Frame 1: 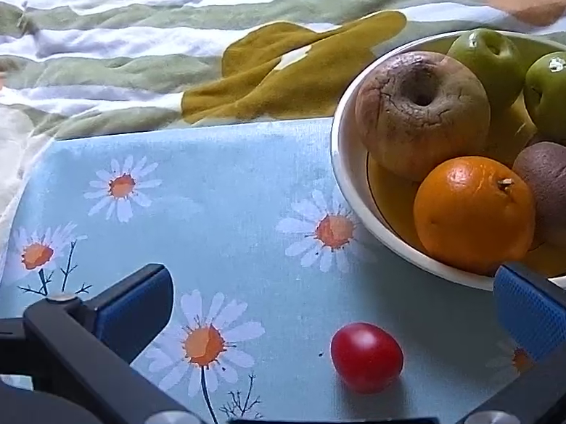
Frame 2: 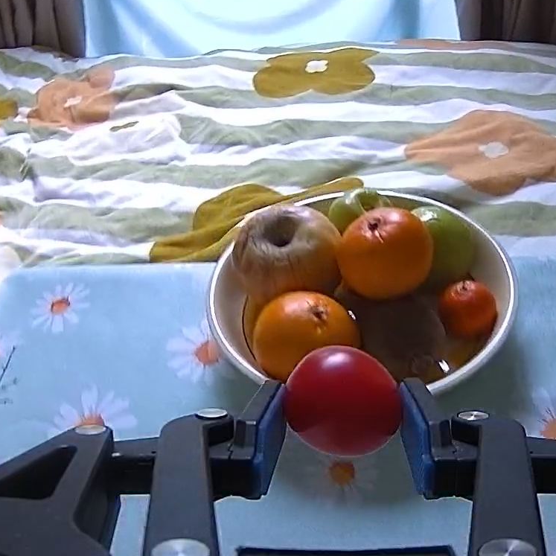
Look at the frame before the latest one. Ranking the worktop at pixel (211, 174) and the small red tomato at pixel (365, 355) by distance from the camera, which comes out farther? The worktop
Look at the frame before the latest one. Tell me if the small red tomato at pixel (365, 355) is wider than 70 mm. No
